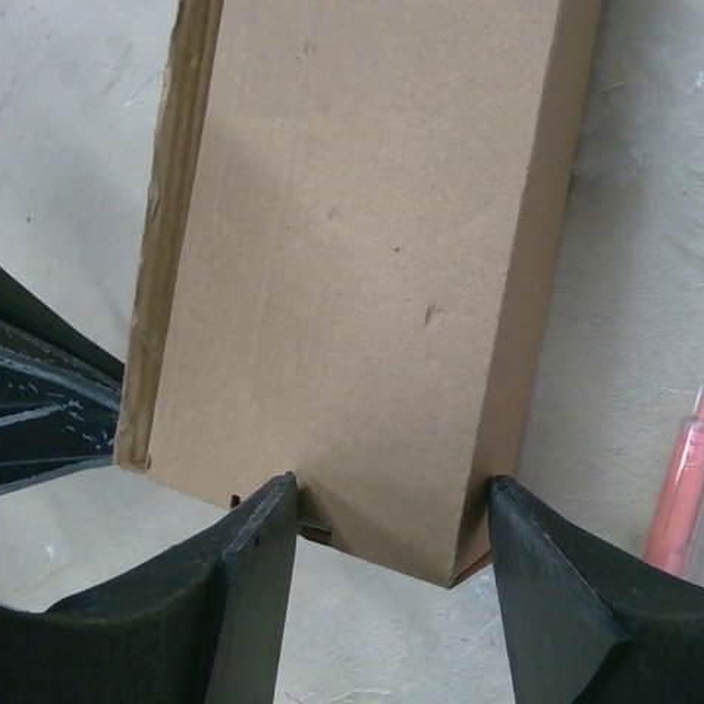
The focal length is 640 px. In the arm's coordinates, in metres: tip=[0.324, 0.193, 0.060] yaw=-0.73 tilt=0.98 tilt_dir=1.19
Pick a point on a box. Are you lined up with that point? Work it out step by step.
Box: at (365, 260)
Spot straight below the gripper: (393, 473)
Gap right in the picture ≈ -0.004 m
Gap up in the picture ≈ 0.049 m
Picture right, in the arm's axes = (cos(yaw), sin(yaw)) = (cos(-0.73), sin(-0.73)) = (0.745, -0.667)
Picture up, in the arm's axes = (-sin(yaw), cos(yaw)) = (0.667, 0.745)
Move = gap right × picture right + gap up × picture up = -0.004 × (0.745, -0.667) + 0.049 × (0.667, 0.745) = (0.030, 0.039) m
Goal = tip + move = (0.324, 0.193) + (0.030, 0.039) = (0.354, 0.232) m
Distance to move = √(0.030² + 0.039²) = 0.049 m
Lined up (within 0.02 m)? 0.049 ≥ 0.02, so no
